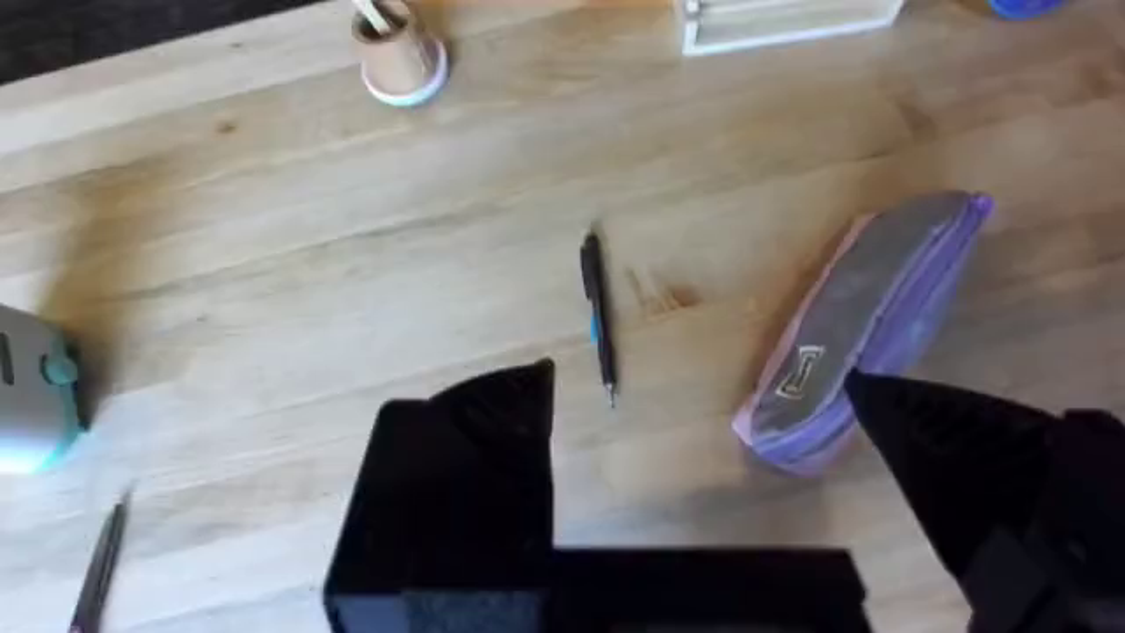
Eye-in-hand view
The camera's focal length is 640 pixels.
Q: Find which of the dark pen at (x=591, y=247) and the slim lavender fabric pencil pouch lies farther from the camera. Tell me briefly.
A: The dark pen is further.
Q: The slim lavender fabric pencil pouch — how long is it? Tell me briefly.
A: Somewhere around 21.6 centimeters.
